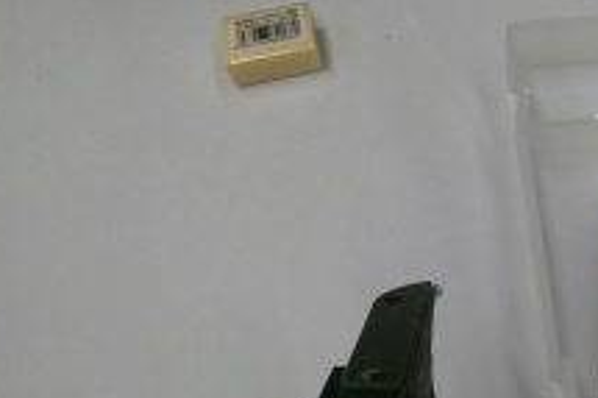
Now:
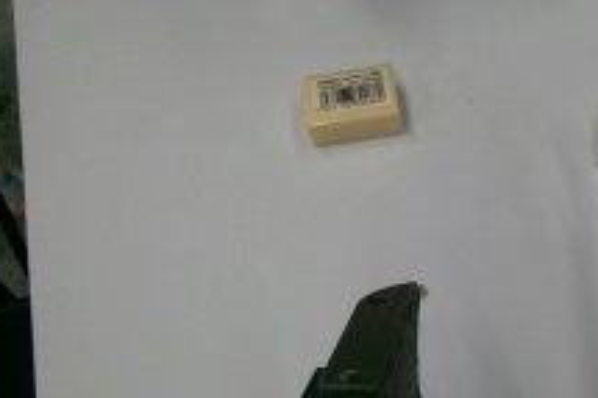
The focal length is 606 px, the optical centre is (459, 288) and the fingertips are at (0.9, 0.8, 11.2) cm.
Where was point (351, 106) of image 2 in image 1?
[268, 43]
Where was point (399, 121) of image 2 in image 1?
[317, 57]
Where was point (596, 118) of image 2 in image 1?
[506, 42]
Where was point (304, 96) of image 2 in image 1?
[222, 36]
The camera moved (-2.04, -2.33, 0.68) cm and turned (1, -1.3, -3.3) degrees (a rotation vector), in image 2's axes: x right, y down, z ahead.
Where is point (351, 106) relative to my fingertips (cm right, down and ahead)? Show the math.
In image 1: (268, 43)
Lens distortion: small
With the camera's turn undone = (268, 43) rotated by (-1, 1.3, 3.3) degrees = (298, 47)
Disparity in y = 47 - 106 = -59 px
Pixels from centre = 47 - 288 = -241 px
Depth = (focal length * move down - pixels from centre * move ahead) / disparity = (606 * (-2.33) - (-241) * 0.68) / (-59) = (-1411.98 - (-163.88)) / (-59) = -1248.1 / (-59) = 21.2 cm
Right of the camera = (x - centre x) * depth / focal length = (351 - 459) * 21.2 / 606 = -3.8 cm
Down from the camera = (y - centre y) * depth / focal length = (106 - 288) * 21.2 / 606 = -6.4 cm
Offset = (right, down, depth) - fingertips = (-3.8, -6.4, 21.2) - (0.9, 0.8, 11.2) = (-4.7, -7.2, 10.0) cm
Between the fingers? no
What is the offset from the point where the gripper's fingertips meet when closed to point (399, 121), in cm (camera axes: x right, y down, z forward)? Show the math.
In image 1: (317, 57)
Lens distortion: small
With the camera's turn undone = (317, 57) rotated by (-1, 1.3, 3.3) degrees = (345, 63)
Disparity in y = 63 - 121 = -58 px
Pixels from centre = 63 - 288 = -225 px
Depth = (focal length * move down - pixels from centre * move ahead) / disparity = (606 * (-2.33) - (-225) * 0.68) / (-58) = (-1411.98 - (-153)) / (-58) = -1258.98 / (-58) = 21.7 cm
Right of the camera = (x - centre x) * depth / focal length = (399 - 459) * 21.7 / 606 = -2.1 cm
Down from the camera = (y - centre y) * depth / focal length = (121 - 288) * 21.7 / 606 = -6.0 cm
Offset = (right, down, depth) - fingertips = (-2.1, -6.0, 21.7) - (0.9, 0.8, 11.2) = (-3.0, -6.8, 10.5) cm
Between the fingers? no
